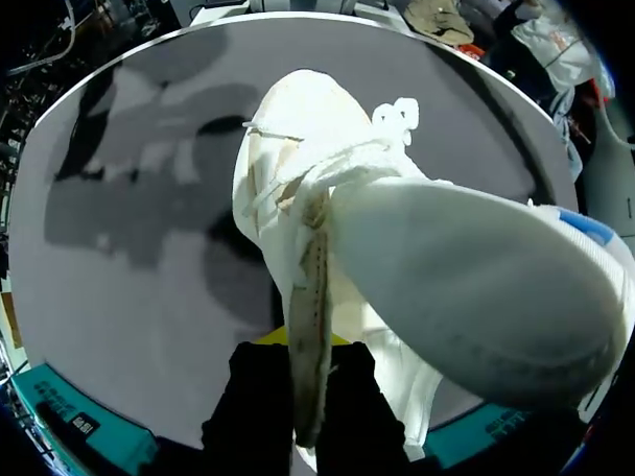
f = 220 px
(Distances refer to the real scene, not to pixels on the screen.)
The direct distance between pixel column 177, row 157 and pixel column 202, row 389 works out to 24.3 centimeters.
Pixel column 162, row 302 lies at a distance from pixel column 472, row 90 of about 51.2 centimeters.
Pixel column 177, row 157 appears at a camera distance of 18.0 centimeters.
